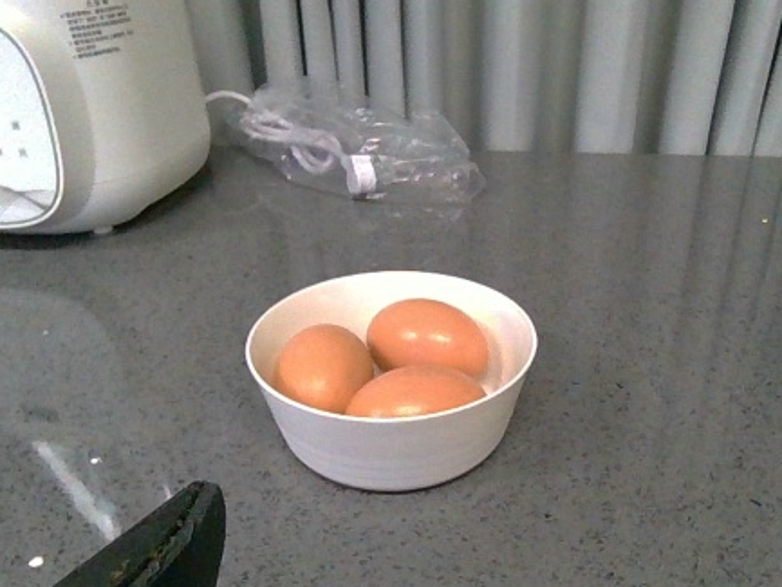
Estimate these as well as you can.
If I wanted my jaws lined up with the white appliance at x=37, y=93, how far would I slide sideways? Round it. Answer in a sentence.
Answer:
For the fingers to line up with the white appliance at x=37, y=93, the hand should shift 10 inches left.
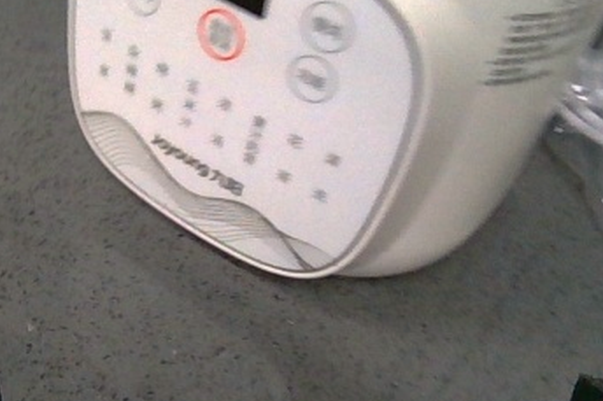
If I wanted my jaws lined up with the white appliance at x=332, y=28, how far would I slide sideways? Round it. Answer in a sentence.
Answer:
For the fingers to line up with the white appliance at x=332, y=28, the hand should shift 1 inch right.
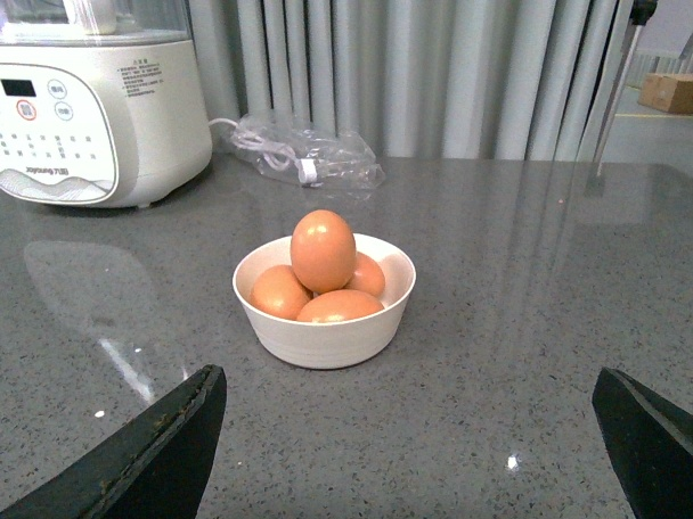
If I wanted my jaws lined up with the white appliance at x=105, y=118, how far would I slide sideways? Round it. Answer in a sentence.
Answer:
For the fingers to line up with the white appliance at x=105, y=118, the hand should shift 10 inches left.
